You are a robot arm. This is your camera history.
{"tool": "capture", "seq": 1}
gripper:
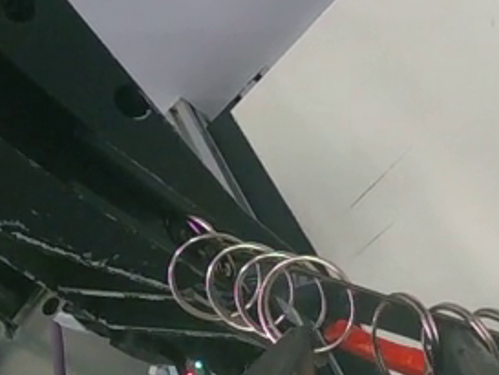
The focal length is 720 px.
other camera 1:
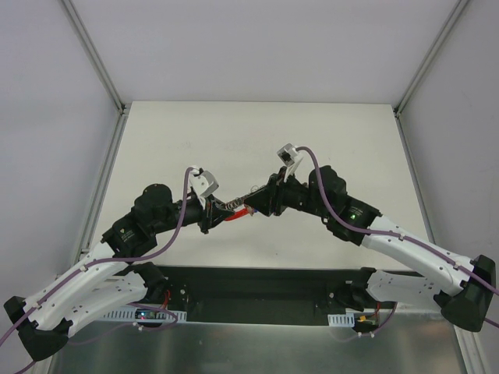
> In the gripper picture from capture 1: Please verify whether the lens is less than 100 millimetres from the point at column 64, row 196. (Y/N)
N.
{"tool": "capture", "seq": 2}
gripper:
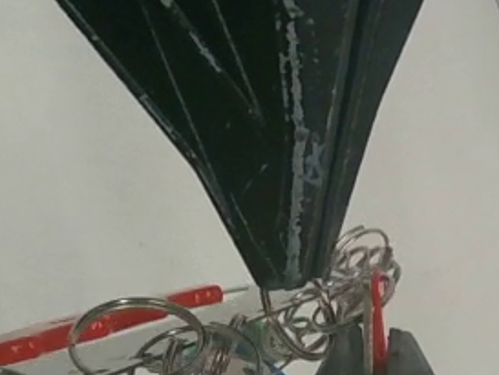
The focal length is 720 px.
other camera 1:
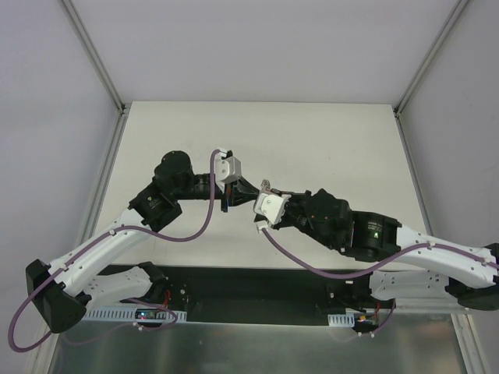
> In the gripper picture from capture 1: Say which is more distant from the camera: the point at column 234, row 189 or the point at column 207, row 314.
The point at column 234, row 189.
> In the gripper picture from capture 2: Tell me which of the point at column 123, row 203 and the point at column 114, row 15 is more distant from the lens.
The point at column 123, row 203.
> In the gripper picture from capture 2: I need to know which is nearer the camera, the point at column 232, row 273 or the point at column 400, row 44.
The point at column 400, row 44.
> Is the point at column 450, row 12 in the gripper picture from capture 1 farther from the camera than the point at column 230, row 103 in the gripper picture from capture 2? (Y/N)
Y.
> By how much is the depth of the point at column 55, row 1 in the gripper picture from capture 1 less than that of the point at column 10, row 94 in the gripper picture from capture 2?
275 millimetres.
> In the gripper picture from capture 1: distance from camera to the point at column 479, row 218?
Around 463 millimetres.
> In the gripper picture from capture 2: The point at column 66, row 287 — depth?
Around 435 millimetres.
